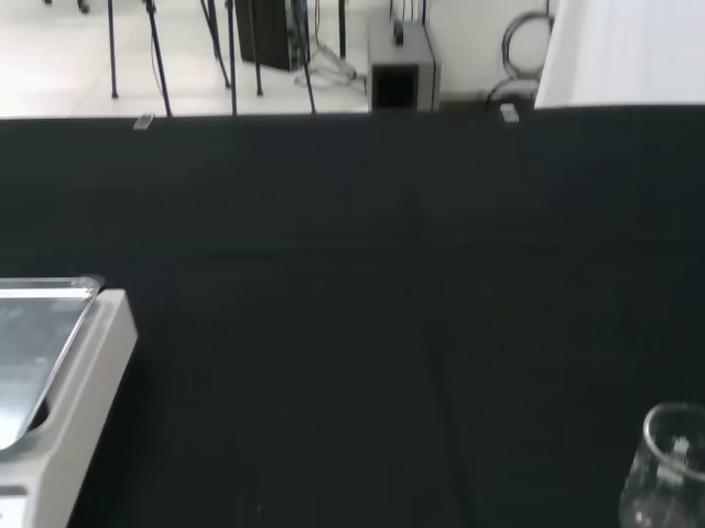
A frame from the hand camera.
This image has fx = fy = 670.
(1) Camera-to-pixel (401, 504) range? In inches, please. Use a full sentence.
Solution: The distance between the camera and pixel (401, 504) comes out to 16.9 inches.
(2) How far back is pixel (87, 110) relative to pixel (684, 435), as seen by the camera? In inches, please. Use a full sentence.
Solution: Pixel (87, 110) is more remote from the camera than pixel (684, 435) by 97.3 inches.
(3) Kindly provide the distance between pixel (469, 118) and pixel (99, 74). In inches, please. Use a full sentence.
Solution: The direct distance between pixel (469, 118) and pixel (99, 74) works out to 108.5 inches.
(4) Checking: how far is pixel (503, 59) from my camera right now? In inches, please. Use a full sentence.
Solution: The camera depth at pixel (503, 59) is 102.1 inches.
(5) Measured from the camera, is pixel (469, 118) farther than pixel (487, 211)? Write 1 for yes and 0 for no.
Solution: 1
